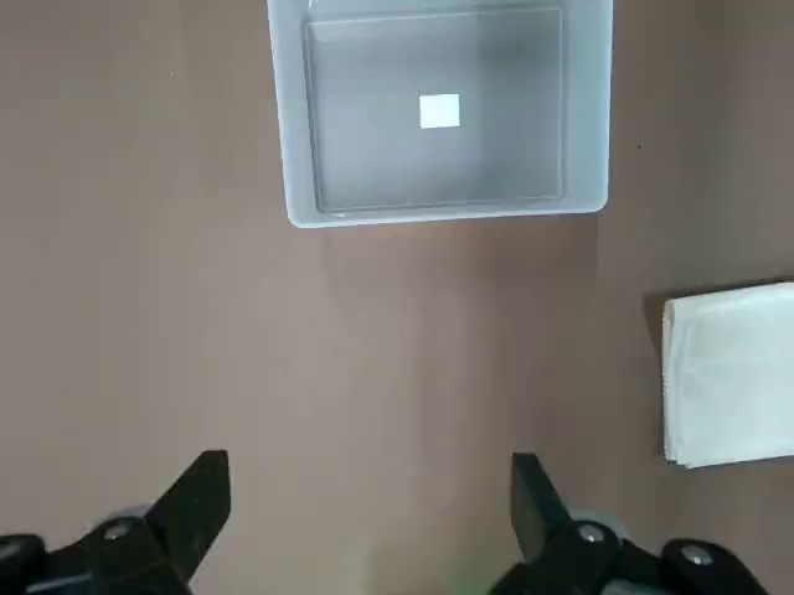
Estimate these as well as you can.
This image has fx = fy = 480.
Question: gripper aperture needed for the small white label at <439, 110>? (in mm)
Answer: 45 mm

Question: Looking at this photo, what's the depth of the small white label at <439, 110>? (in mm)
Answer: 559 mm

